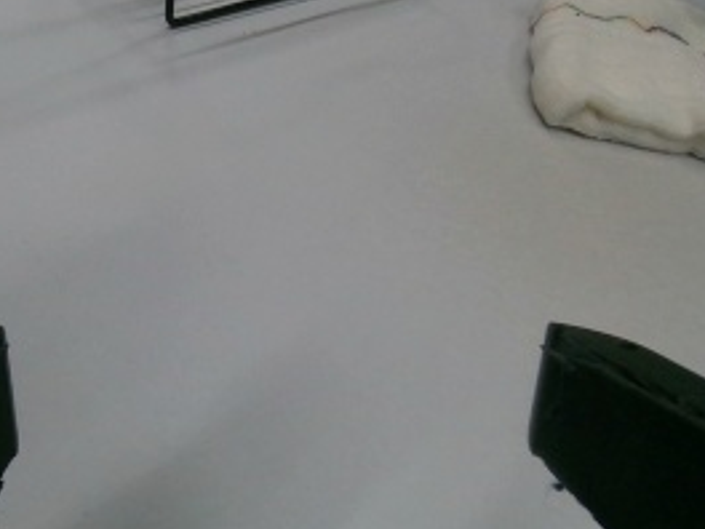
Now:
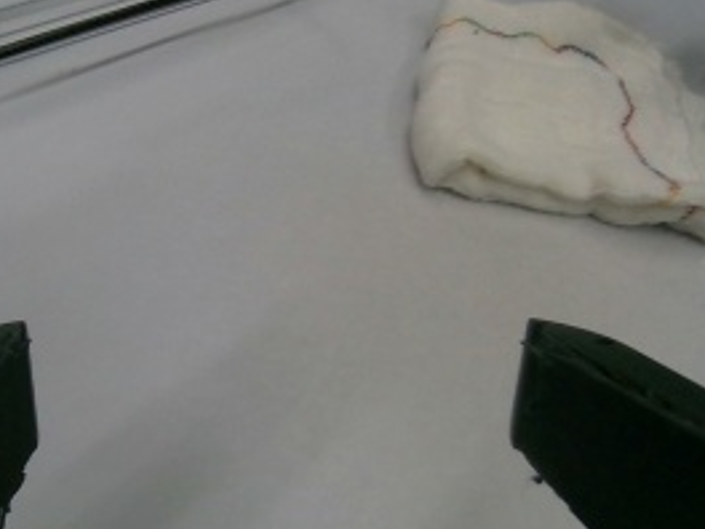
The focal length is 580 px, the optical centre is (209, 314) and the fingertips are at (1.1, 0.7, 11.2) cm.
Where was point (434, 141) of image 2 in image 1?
[557, 88]
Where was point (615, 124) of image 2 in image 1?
out of view
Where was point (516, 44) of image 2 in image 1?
[612, 24]
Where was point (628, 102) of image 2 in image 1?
out of view
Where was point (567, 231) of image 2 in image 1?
[671, 165]
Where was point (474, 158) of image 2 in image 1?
[593, 100]
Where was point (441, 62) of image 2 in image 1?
[553, 34]
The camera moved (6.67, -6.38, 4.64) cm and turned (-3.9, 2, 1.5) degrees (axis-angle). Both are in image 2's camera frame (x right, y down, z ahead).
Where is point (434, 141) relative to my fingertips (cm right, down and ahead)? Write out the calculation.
Same point in image 1: (557, 88)
Lens distortion: small
Without the rotation = (557, 88) rotated by (3.9, -2, -1.5) degrees = (533, 37)
Shift in y = 37 − 141 = -104 px
Pixels from centre = 37 − 314 = -277 px
Depth = (focal length × move down − pixels from centre × move ahead) / shift = (580 × (-6.38) − (-277) × 4.64) / (-104) = (-3700.4 − (-1285.28)) / (-104) = -2415.12 / (-104) = 23.2 cm
Right of the camera = (x − centre x) × depth / focal length = (434 − 209) × 23.2 / 580 = 9.0 cm
Down from the camera = (y − centre y) × depth / focal length = (141 − 314) × 23.2 / 580 = -6.9 cm
Offset = (right, down, depth) − fingertips = (9.0, -6.9, 23.2) − (1.1, 0.7, 11.2) = (7.9, -7.6, 12.0) cm
Between the fingers? no
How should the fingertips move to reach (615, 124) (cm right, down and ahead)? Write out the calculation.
Same point in image 1: out of view, so can't triangulate
Estimated depth ≈ 25.7 cm
Right of the camera ≈ 18.2 cm
Down from the camera ≈ -8.5 cm
Offset = (right, down, depth) − fingertips = (18.2, -8.5, 25.7) − (1.1, 0.7, 11.2) = (17.1, -9.2, 14.5) cm
Between the fingers? no
